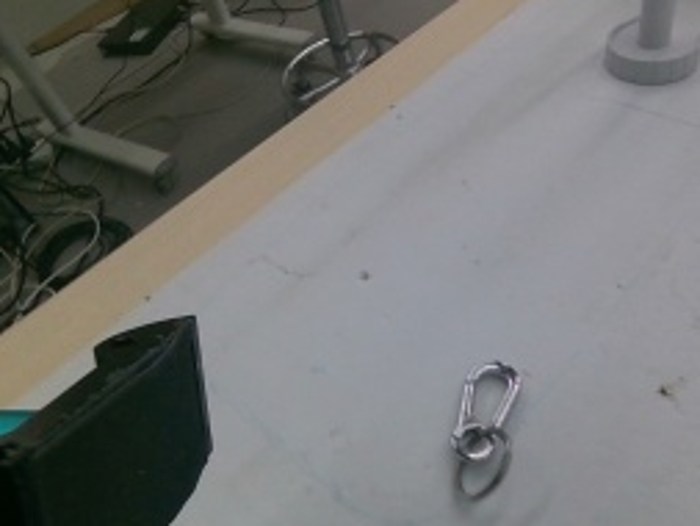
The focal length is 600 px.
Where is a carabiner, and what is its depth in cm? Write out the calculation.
Location: (471, 441)
Endpoints: (462, 403), (503, 420)
Apparent size = sqrt((503 - 462)^2 + (420 - 403)^2) = 44 px
Real size ≈ 1.8 cm
Depth = focal length * real size / apparent size = 600 * 1.8 / 44 = 24.5 cm
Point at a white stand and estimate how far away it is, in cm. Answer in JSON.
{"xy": [659, 42], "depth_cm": 37.1}
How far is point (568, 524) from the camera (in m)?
0.217
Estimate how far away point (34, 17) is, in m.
1.503
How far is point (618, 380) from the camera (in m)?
0.251
